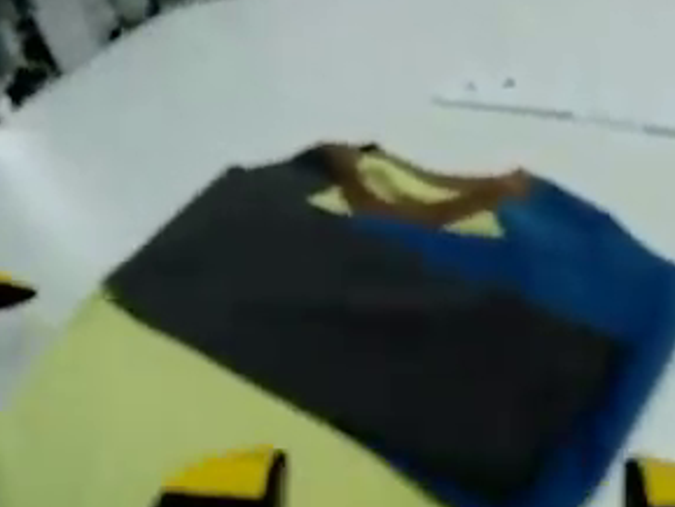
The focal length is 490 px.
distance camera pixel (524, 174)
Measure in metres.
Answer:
About 0.278 m.
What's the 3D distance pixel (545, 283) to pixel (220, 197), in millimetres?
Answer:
About 250 mm.
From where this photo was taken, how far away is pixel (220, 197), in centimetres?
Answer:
About 37.0 cm.
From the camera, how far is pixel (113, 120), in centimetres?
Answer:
About 69.6 cm.
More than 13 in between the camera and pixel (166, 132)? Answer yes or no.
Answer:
Yes.
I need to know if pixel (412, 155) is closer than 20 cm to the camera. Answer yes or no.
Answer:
No.
